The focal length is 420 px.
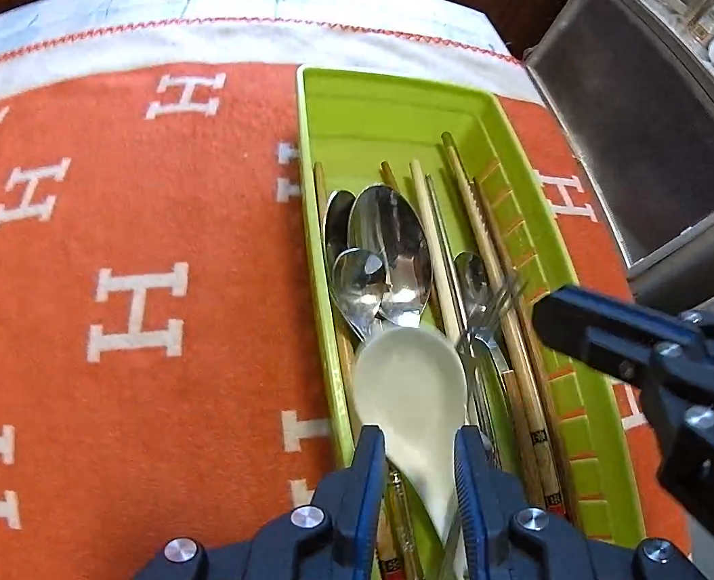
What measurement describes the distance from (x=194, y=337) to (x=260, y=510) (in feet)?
0.251

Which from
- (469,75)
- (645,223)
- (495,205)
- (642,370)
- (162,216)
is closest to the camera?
(642,370)

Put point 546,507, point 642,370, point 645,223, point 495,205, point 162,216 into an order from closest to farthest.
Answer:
point 642,370, point 546,507, point 162,216, point 495,205, point 645,223

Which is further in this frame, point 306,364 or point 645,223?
point 645,223

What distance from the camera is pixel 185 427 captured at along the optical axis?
152 mm

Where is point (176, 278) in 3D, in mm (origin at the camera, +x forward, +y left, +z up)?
(180, 83, 7)

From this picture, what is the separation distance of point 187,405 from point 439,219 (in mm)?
146

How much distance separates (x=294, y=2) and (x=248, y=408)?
35.9cm

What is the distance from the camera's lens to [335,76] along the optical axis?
0.205m

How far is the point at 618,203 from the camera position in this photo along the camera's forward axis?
59.9cm

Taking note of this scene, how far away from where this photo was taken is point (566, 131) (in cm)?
69.5

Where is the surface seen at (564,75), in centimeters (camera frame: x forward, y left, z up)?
(69.8, -40.4, 45.6)

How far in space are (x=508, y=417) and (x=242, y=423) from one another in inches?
4.66

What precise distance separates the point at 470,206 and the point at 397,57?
0.558 feet

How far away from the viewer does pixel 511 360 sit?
186 millimetres

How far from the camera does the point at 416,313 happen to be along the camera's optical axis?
18.6 centimetres

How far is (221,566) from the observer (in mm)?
66

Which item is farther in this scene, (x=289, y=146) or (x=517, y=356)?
(x=289, y=146)

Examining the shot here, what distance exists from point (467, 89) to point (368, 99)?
60 mm

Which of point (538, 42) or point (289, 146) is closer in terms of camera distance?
point (289, 146)

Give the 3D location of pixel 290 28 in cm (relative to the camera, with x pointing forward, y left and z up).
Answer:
(29.1, 6.1, 21.4)

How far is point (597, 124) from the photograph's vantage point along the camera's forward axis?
0.631 meters

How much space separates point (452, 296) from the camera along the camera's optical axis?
7.48 inches
